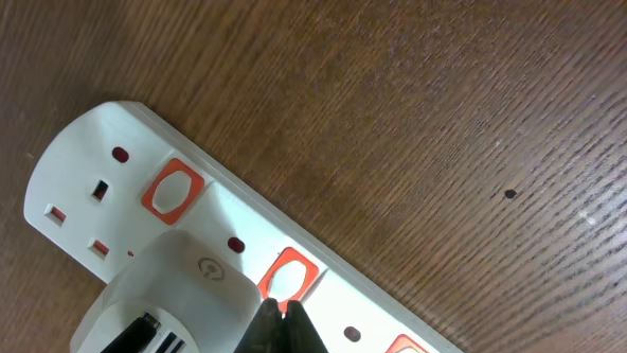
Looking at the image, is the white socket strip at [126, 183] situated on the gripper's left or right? My answer: left.
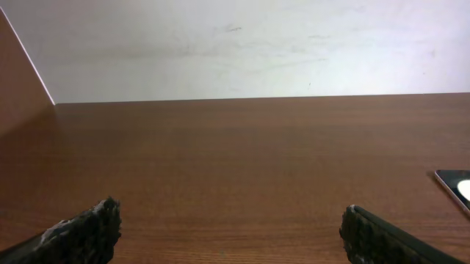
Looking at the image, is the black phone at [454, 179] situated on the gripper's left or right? My answer: right.
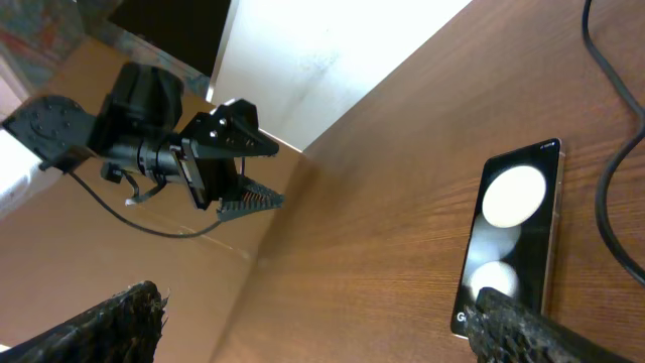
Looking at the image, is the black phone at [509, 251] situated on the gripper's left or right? My answer: right.
